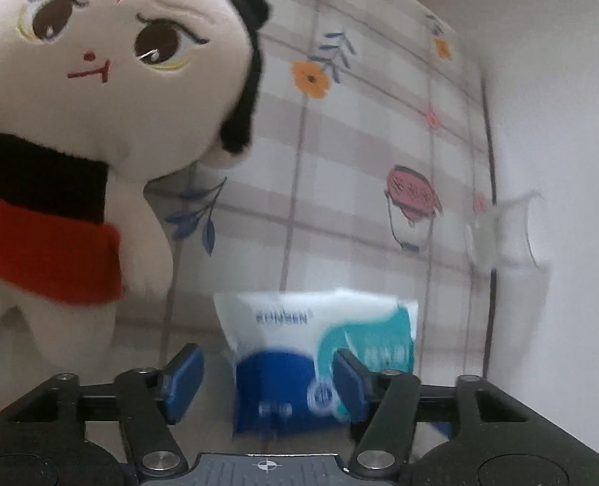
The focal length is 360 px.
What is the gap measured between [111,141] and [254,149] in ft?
0.416

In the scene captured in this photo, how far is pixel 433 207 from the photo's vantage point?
0.319 meters

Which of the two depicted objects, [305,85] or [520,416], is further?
[305,85]

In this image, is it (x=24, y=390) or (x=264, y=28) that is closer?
(x=24, y=390)

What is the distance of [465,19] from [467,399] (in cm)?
57.9

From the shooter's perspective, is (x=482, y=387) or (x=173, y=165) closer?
(x=482, y=387)

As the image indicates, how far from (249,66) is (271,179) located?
0.095 meters

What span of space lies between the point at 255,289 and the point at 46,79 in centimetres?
16.6

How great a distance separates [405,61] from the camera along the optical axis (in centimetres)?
32.6

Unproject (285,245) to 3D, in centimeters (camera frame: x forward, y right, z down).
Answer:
(23.7, -0.9, 0.2)

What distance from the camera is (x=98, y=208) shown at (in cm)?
12.3

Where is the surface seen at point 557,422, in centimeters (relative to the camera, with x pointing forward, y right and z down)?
(26.4, 26.5, 17.0)

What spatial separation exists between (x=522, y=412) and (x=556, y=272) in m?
0.324

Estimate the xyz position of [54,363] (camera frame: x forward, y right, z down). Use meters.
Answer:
(0.141, -0.118, 0.057)

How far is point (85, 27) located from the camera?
0.305ft

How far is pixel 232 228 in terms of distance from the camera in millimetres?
220

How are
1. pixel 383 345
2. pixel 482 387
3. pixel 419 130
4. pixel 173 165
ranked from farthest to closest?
pixel 419 130, pixel 383 345, pixel 173 165, pixel 482 387

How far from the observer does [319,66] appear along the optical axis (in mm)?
270

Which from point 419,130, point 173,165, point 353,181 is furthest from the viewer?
point 419,130

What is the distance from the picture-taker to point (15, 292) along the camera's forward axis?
120 mm

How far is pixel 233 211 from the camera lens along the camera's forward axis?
8.71 inches

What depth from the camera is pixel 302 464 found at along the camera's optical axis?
0.185 ft

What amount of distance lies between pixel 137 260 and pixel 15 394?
0.383 feet
